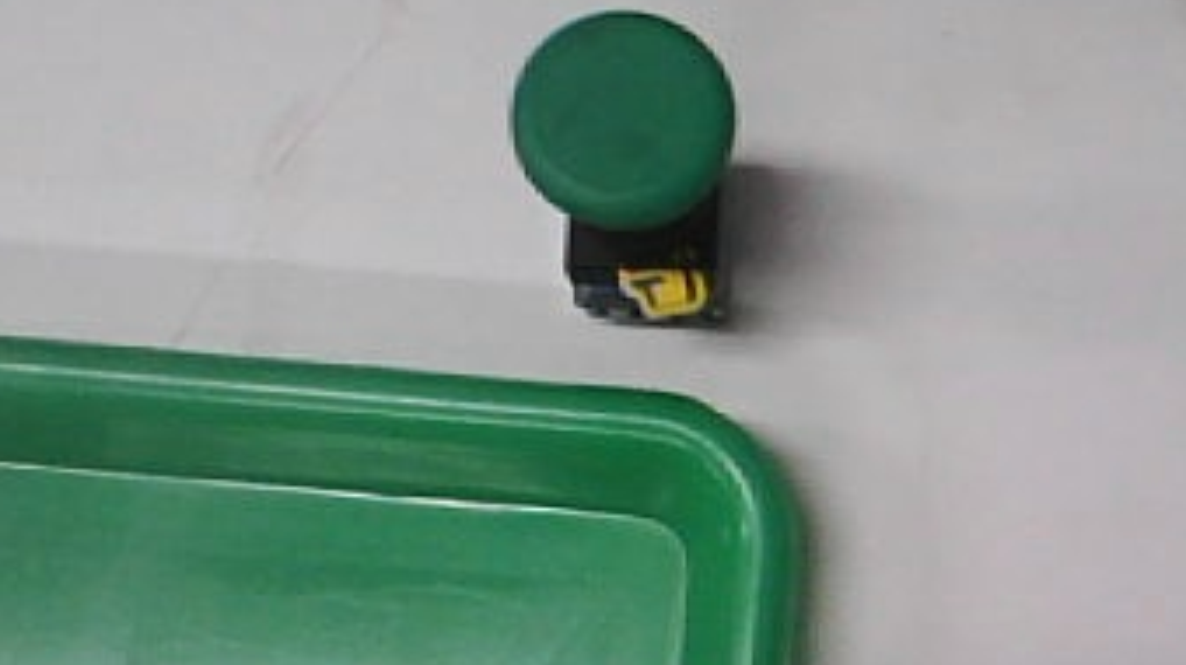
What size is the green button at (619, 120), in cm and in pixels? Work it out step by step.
True span ≈ 3.7 cm
Edge pixels: (512, 120), (732, 120)
Apparent span = 732 - 512 = 220 px
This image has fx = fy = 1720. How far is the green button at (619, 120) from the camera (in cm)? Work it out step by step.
Depth = focal length × true span / apparent span = 1720 × 3.7 / 220 = 28.9 cm
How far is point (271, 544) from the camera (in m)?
0.343
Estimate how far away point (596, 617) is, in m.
0.341
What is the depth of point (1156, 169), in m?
0.369
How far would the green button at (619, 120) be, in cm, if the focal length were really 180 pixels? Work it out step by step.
Depth = focal length × true span / apparent span = 180 × 3.7 / 220 = 3.0 cm
